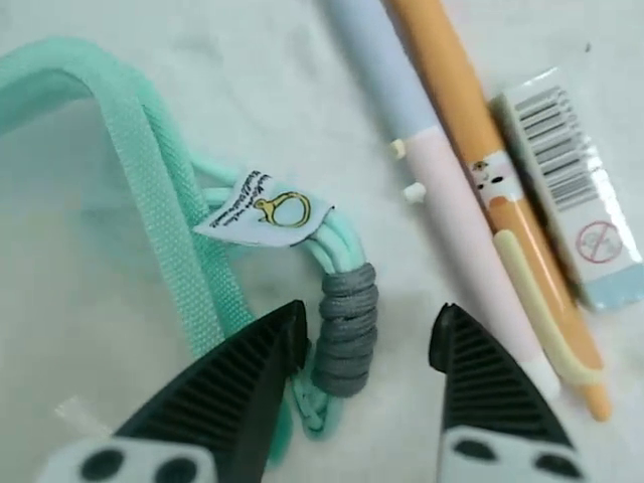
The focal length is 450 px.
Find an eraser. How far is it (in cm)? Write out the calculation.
Pixel: (569, 191)
Edge pixels: (524, 82), (621, 306)
Span in pixels = √((621 - 524)² + (306 - 82)²) = 244 px
Real span ≈ 6.3 cm
Depth = focal length × real span / span in pixels = 450 × 6.3 / 244 = 11.6 cm
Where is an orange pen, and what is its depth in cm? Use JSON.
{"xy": [473, 151], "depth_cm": 12.5}
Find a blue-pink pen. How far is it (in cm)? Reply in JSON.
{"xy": [404, 131], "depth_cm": 12.7}
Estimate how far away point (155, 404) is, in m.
0.09
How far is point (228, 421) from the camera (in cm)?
8.7
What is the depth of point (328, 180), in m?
0.14
